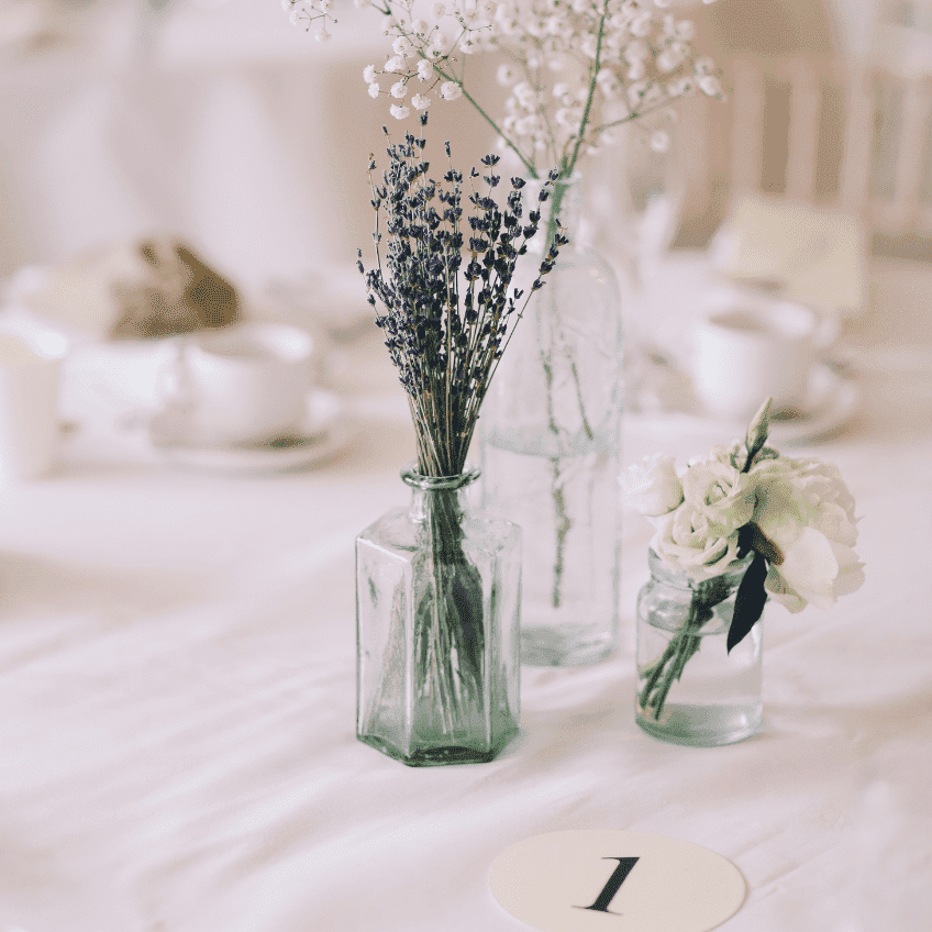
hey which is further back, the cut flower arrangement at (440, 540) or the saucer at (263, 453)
the saucer
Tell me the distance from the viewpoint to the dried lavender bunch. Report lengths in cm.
79.9 centimeters
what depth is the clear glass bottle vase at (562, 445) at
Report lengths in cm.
94.8 centimeters
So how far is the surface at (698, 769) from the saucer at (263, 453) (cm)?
47.4 centimeters
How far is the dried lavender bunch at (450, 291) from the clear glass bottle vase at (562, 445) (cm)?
17.5 centimeters
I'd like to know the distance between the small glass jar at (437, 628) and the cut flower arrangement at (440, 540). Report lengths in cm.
4.3 centimeters
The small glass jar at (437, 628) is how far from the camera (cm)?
83.7 centimeters
